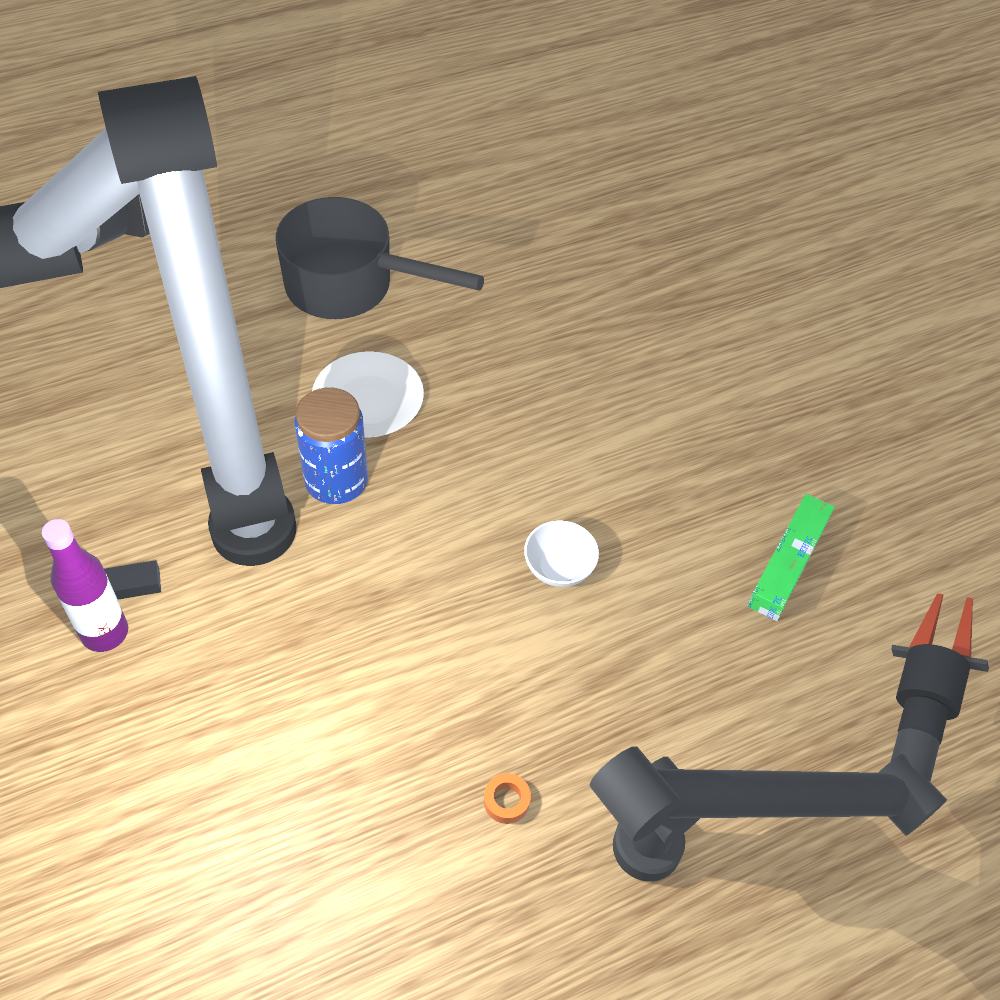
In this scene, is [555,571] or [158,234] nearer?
[158,234]

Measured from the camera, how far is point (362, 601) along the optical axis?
5.133 feet

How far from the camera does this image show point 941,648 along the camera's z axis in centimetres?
139.5

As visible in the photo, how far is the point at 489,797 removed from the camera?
1.400 metres

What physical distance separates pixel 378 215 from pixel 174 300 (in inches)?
24.50

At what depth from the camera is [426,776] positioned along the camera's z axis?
1.432 m

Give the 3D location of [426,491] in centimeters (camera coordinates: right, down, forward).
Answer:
(-10.2, -1.2, 166.8)

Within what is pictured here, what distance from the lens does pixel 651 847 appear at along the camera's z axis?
4.344 feet

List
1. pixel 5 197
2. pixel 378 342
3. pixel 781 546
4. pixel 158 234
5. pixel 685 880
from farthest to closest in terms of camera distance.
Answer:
pixel 5 197 → pixel 378 342 → pixel 781 546 → pixel 685 880 → pixel 158 234

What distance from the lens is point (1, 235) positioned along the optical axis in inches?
51.06

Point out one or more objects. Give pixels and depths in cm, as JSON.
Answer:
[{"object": "box", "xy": [790, 557], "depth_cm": 158.4}, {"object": "jar", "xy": [331, 445], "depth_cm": 153.8}]

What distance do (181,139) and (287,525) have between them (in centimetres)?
58.2

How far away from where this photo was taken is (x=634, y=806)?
3.685ft

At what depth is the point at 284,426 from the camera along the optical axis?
5.654 ft

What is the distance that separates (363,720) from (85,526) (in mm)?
476

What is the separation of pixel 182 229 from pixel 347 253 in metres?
0.719

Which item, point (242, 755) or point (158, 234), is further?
point (242, 755)

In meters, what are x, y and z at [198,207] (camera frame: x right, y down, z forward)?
(-0.303, -0.294, 1.214)
